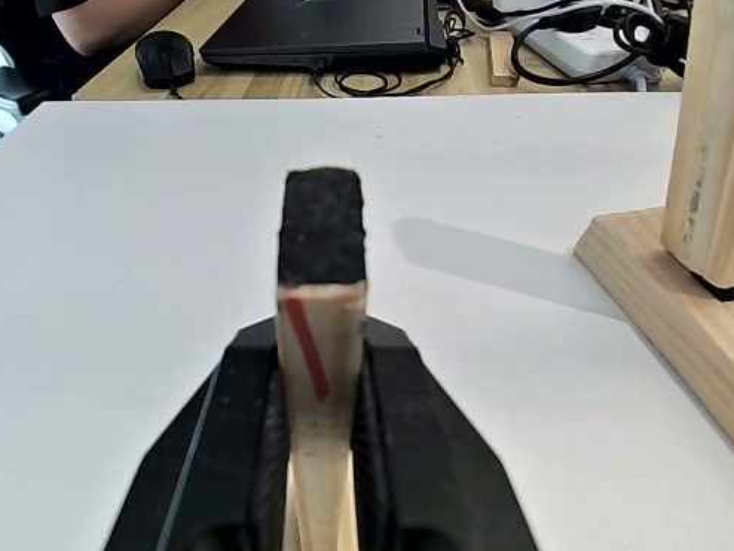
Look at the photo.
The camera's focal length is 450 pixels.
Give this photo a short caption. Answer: Gripper holding a black-tipped wooden stick
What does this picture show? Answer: A black gripper holds a pale wooden stick with a black tip and a red mark over a white tabletop.
Say the depth of the point located at x=323, y=349. Answer: 0.068 meters.
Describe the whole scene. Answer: In the foreground, a black gripper holds a light wooden piece with a black end and a red stripe above a white table. At the right is a wooden base with an upright piece of wood. Behind the table, a wooden desk holds a black mouse, a dark laptop and tangled cables, and part of a person's arm shows at the upper left.
